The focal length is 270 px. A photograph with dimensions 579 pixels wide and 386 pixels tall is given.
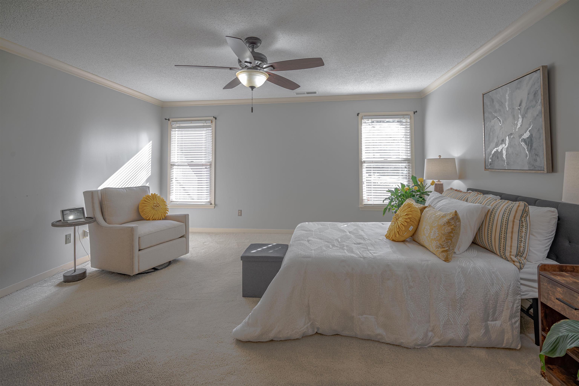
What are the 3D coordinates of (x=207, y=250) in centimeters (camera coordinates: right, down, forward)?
(-130, 90, 432)

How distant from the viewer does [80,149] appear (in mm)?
3740

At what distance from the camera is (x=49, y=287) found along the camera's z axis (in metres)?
2.97

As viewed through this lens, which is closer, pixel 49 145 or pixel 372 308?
pixel 372 308

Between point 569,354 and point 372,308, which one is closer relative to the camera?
point 569,354

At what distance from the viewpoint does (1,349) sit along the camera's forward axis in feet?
6.29

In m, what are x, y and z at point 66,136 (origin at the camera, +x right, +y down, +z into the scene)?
(-2.88, -0.74, 3.54)

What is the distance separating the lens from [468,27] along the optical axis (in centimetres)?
265

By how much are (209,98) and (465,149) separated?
14.2ft

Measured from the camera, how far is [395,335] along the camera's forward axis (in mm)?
1931

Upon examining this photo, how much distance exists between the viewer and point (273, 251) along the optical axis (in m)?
2.76

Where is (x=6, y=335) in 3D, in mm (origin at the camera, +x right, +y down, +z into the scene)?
(-2160, 1086, 2092)

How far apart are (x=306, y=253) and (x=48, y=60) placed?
3.79 metres

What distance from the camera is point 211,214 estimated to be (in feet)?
18.1

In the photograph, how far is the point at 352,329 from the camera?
2.02 meters

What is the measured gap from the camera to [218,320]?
7.50ft

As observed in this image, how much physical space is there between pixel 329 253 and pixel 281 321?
0.61 m

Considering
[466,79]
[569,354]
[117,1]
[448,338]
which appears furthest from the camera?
[466,79]

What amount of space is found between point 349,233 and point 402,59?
2.34 meters

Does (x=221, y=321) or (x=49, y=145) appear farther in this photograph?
(x=49, y=145)

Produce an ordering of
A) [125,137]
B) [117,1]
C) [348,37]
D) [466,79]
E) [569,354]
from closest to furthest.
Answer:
[569,354], [117,1], [348,37], [466,79], [125,137]

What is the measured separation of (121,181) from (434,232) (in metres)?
4.60

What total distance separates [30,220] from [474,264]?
4.40 meters
